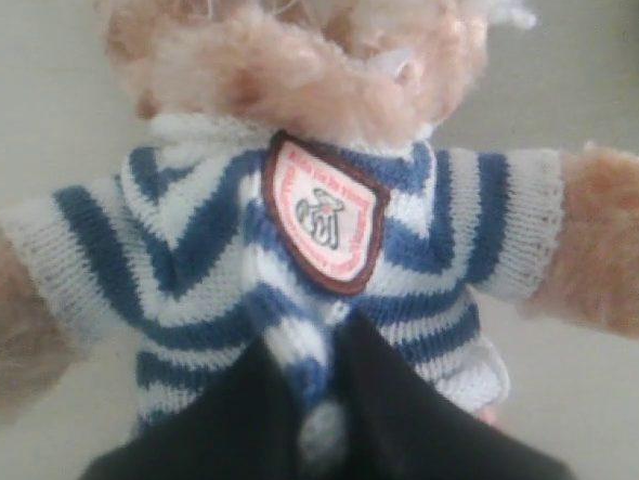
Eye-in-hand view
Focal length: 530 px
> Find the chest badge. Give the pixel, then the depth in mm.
(x=323, y=210), 119 mm
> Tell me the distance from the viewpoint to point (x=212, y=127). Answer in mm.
125 mm
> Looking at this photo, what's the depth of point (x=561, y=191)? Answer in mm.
134 mm
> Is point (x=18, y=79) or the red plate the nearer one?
I'd need a view that shows the red plate, and this one doesn't.
